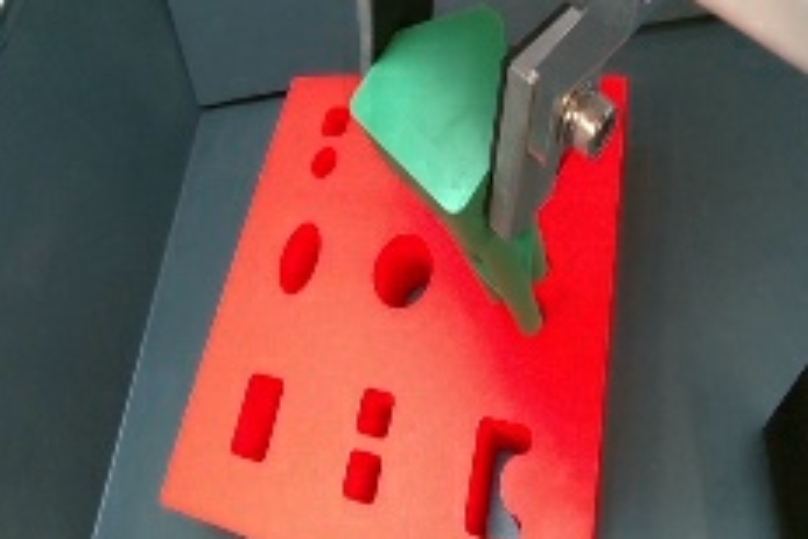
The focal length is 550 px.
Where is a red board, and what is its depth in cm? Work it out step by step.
Position in the image: (358, 400)
Edges: (229, 283), (604, 397)
Apparent size = √((604 − 229)² + (397 − 283)²) = 392 px
Physical size ≈ 22.7 cm
Depth = focal length × physical size / apparent size = 550 × 22.7 / 392 = 31.8 cm
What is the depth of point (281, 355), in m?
0.32
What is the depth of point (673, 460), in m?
0.28
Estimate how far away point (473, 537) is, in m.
0.25
